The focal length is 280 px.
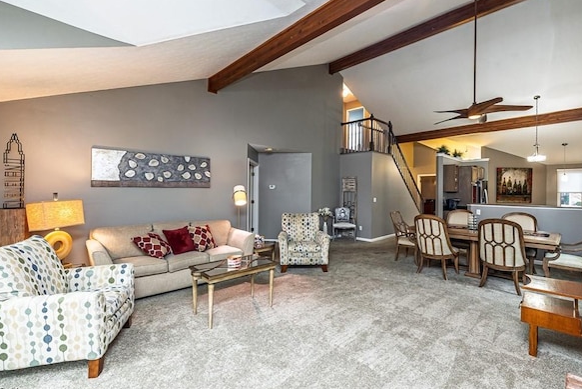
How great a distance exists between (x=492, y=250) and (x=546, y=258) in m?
0.91

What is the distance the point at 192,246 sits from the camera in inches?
156

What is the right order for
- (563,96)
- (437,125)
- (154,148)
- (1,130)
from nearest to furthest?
(1,130)
(154,148)
(563,96)
(437,125)

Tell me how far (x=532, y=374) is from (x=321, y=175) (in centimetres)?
577

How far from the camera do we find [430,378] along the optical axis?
1.95m

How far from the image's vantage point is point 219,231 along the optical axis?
457 centimetres

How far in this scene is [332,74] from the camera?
7705 mm

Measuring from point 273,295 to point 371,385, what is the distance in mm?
1768

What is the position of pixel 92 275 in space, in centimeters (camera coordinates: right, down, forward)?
(-186, 76, 266)

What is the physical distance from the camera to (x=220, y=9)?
8.58 ft

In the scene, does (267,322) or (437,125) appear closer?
(267,322)

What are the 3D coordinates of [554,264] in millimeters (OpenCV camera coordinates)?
(3604, 953, 3716)

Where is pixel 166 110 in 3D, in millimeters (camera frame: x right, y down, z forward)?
(-1970, -1329, 4412)

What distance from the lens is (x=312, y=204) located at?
23.2ft

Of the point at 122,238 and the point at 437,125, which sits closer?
the point at 122,238

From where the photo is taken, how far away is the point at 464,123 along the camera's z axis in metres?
7.77

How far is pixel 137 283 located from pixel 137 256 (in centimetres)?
51

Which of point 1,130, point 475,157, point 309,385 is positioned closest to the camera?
point 309,385

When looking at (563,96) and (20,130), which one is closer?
(20,130)

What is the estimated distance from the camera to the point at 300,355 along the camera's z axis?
223 cm

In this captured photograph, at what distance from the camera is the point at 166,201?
177 inches

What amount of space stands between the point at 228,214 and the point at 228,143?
1.34 meters

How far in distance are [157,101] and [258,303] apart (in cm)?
335
